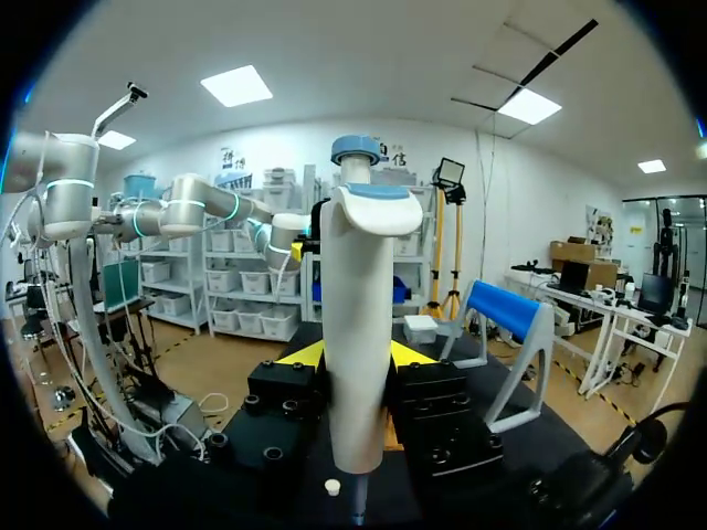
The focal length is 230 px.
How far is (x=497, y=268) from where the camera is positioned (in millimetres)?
2640

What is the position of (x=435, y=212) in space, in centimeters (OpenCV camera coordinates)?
(71.5, -42.6, 205.1)

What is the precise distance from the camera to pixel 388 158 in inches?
99.68

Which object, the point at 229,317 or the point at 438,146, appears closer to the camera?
the point at 229,317

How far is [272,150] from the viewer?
2527 mm

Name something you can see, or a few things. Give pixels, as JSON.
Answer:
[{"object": "pipette", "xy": [359, 332]}]

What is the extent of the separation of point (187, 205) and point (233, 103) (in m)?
2.250

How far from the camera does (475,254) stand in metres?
2.607

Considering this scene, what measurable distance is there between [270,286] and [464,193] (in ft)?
7.076

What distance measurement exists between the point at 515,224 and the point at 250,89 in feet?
11.566

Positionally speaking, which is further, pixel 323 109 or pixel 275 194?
pixel 323 109

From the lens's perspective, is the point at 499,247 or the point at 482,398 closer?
the point at 482,398

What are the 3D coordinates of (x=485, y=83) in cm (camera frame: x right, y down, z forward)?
(119.2, -164.5, 147.7)

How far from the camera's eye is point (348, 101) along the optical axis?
2.140 meters

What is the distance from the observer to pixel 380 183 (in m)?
2.552

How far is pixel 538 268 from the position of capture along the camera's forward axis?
6.358ft

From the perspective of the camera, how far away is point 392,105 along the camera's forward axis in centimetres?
218.8

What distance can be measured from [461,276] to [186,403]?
2.859 metres
